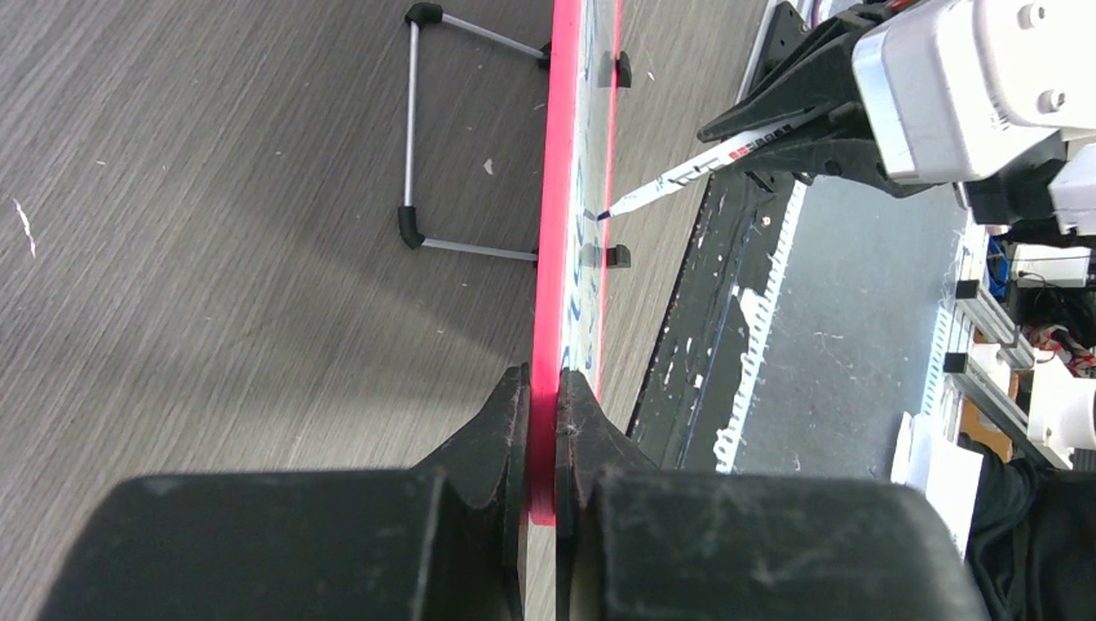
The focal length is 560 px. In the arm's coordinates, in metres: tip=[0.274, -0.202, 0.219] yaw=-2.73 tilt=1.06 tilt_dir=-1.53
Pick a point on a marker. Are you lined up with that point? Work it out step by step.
Marker: pixel (736, 148)
Spot straight below the gripper: (351, 369)
Gap right in the picture ≈ 0.128 m
Gap up in the picture ≈ 0.102 m
Picture right, in the arm's axes = (cos(yaw), sin(yaw)) = (cos(-2.73), sin(-2.73)) = (-0.916, -0.400)
Picture up, in the arm's axes = (-sin(yaw), cos(yaw)) = (0.400, -0.916)
Move = gap right · picture right + gap up · picture up = 0.128 · (-0.916, -0.400) + 0.102 · (0.400, -0.916) = (-0.076, -0.145) m
New position = tip + move = (0.274, -0.202) + (-0.076, -0.145) = (0.198, -0.347) m
Distance to move = √((-0.076)² + (-0.145)²) = 0.164 m
Lined up (within 0.02 m)? 0.164 ≥ 0.02, so no
